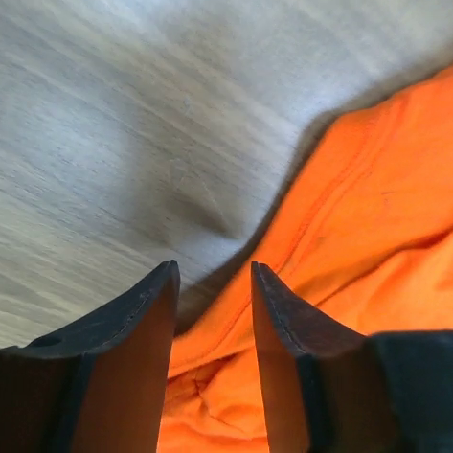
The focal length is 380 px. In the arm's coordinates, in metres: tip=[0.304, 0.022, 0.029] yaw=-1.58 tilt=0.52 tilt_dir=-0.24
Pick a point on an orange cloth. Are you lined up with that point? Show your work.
Orange cloth: at (401, 230)
Going straight down, the gripper lands at: (210, 251)
Gap right in the image ≈ 0.087 m
Gap up in the image ≈ 0.006 m
Image right, in the arm's axes = (cos(yaw), sin(yaw)) = (cos(-1.58), sin(-1.58)) = (-0.009, -1.000)
Image up, in the arm's axes = (-sin(yaw), cos(yaw)) = (1.000, -0.009)
Move = gap right * image right + gap up * image up = 0.087 * (-0.009, -1.000) + 0.006 * (1.000, -0.009) = (0.005, -0.087) m
New position = tip + move = (0.304, 0.022) + (0.005, -0.087) = (0.309, -0.065) m
Distance to move = sqrt(0.005^2 + (-0.087)^2) = 0.087 m
Lined up (within 0.02 m)? 0.087 >= 0.02, so no
